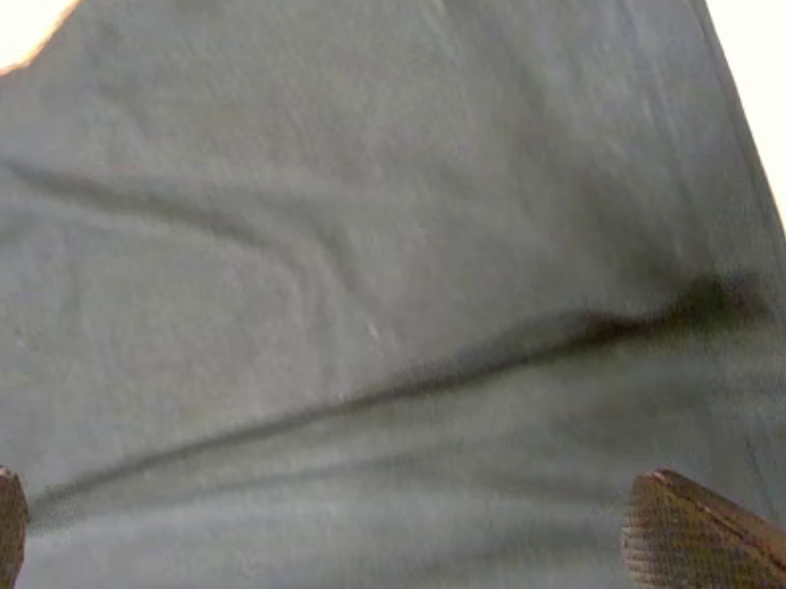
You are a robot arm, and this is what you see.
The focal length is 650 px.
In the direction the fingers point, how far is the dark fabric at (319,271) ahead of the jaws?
6 in.
